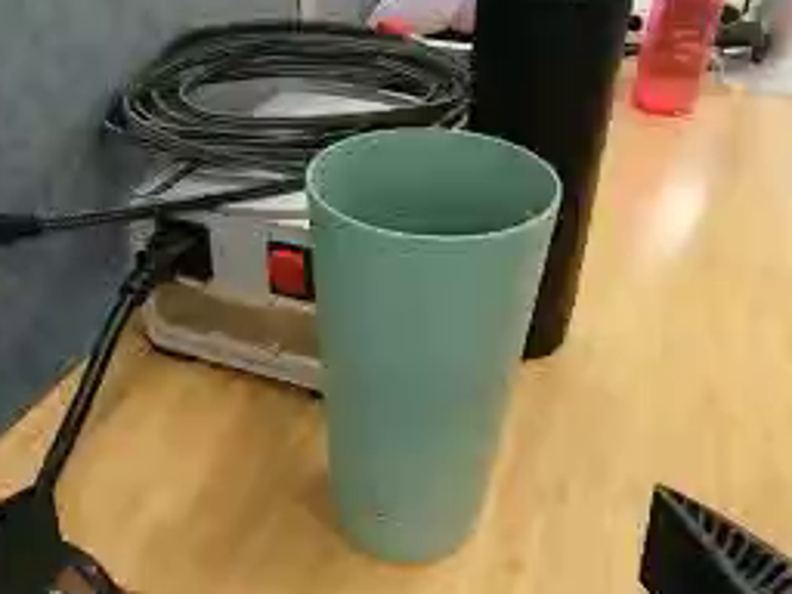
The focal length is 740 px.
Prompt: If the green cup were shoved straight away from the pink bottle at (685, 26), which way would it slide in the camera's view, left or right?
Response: Left

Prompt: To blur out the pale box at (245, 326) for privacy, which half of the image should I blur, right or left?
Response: Left

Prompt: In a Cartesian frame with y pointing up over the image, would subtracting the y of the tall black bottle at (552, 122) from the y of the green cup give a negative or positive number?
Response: Negative

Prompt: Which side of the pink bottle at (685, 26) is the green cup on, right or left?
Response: Left

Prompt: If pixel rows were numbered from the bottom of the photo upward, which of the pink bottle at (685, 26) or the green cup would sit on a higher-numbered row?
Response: The pink bottle

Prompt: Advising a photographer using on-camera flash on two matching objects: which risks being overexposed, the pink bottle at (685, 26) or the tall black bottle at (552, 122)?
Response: The tall black bottle

